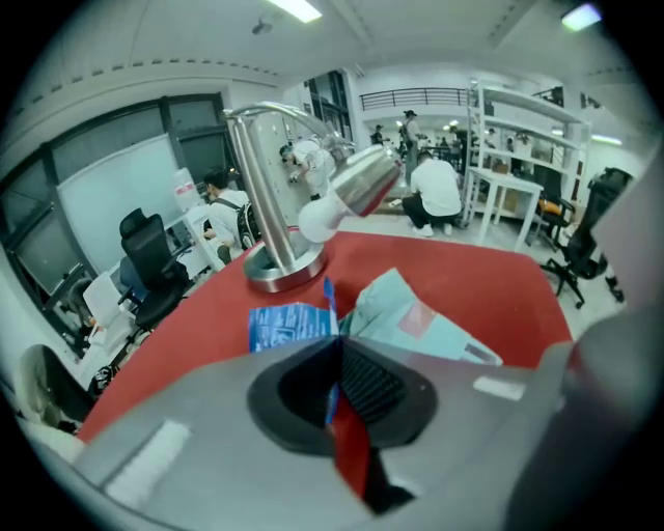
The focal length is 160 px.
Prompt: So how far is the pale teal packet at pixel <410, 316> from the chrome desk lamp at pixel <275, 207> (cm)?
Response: Approximately 21.9 centimeters

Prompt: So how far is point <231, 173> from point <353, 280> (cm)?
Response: Approximately 301.7 centimeters

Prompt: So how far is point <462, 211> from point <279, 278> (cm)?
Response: Approximately 262.9 centimeters

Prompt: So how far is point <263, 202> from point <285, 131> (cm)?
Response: Approximately 285.3 centimeters

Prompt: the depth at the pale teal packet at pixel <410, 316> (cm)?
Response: Approximately 14.7 centimeters

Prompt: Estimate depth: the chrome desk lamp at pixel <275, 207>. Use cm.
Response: Approximately 20.8 centimeters

